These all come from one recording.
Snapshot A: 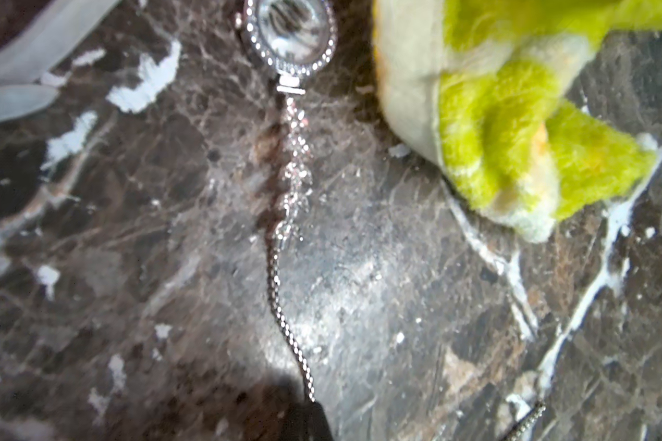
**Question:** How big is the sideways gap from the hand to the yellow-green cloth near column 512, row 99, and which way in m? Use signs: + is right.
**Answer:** 0.054

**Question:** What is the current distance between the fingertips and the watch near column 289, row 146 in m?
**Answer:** 0.070

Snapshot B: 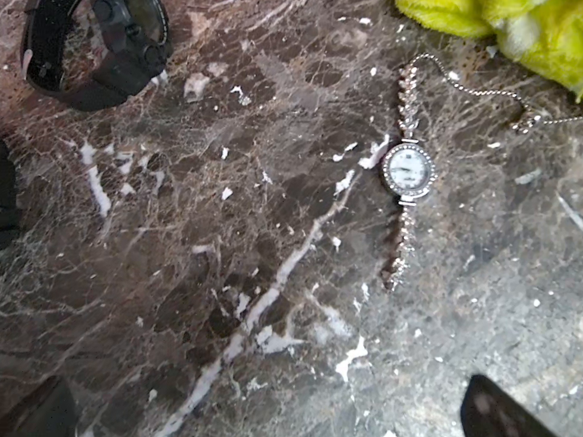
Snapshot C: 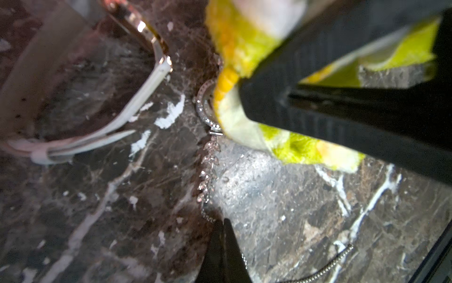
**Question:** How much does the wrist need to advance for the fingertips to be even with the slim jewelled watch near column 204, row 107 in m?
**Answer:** 0.027

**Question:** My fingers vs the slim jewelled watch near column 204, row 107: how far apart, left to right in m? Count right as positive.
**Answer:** -0.010

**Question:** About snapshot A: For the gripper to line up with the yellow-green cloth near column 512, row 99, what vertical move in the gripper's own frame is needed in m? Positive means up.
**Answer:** 0.074

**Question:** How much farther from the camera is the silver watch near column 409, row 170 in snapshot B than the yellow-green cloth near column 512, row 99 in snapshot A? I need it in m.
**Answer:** 0.109

